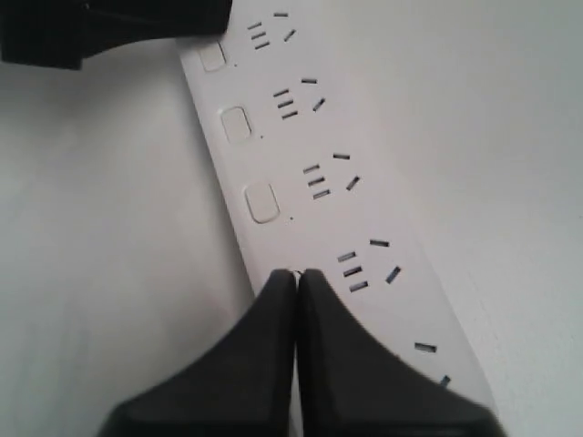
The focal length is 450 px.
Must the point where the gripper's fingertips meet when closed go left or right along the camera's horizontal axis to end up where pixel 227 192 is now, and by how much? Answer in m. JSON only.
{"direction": "left", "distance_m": 0.031}

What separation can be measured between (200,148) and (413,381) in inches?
7.68

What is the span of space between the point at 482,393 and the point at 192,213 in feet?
0.493

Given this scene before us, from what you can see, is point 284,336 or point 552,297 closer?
point 284,336

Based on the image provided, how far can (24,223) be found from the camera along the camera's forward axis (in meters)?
0.242

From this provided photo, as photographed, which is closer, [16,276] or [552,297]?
[552,297]

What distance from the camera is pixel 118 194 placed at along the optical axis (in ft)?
0.786

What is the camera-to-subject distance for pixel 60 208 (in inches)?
9.51

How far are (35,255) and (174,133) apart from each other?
3.74 inches

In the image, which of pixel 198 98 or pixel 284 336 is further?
pixel 198 98

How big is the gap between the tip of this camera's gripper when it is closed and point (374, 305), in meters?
0.065

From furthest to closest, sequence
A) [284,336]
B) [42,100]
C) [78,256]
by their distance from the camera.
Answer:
[42,100], [78,256], [284,336]

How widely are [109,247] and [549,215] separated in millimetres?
212

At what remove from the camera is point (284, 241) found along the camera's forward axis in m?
0.190

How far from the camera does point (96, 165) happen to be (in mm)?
247

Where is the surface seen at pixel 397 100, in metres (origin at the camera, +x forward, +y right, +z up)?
(0.235, 0.055, 0.052)

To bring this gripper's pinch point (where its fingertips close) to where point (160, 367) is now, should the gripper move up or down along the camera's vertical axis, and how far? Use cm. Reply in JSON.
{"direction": "down", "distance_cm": 4.3}

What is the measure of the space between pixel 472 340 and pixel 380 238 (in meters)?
0.060

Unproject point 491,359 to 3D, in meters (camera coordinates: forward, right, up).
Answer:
(0.189, 0.084, -0.067)

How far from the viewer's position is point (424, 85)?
0.772 ft

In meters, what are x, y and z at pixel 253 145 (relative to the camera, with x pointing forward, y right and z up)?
(0.208, -0.017, 0.025)

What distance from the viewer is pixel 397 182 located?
220mm

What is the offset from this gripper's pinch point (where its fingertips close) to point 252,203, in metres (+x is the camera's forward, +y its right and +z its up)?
(0.078, -0.019, 0.032)

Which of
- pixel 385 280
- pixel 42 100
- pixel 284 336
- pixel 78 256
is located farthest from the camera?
pixel 42 100

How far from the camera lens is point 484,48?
0.779 ft

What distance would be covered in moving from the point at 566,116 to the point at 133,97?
22.7 cm

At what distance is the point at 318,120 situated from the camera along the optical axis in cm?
20.7
